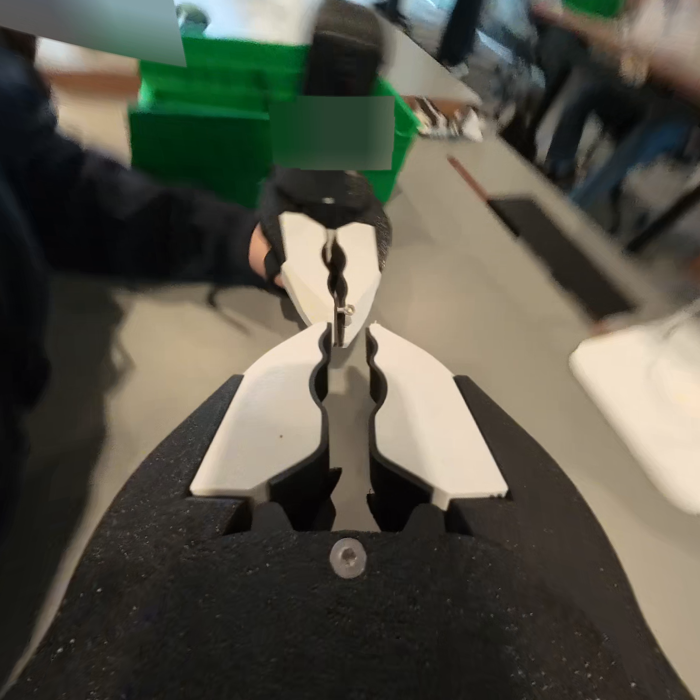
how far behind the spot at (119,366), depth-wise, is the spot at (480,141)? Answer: Looks like 36.5 centimetres.
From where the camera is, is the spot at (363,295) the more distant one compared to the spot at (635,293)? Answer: Nope.
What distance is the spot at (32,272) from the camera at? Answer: 19.1 centimetres, roughly.
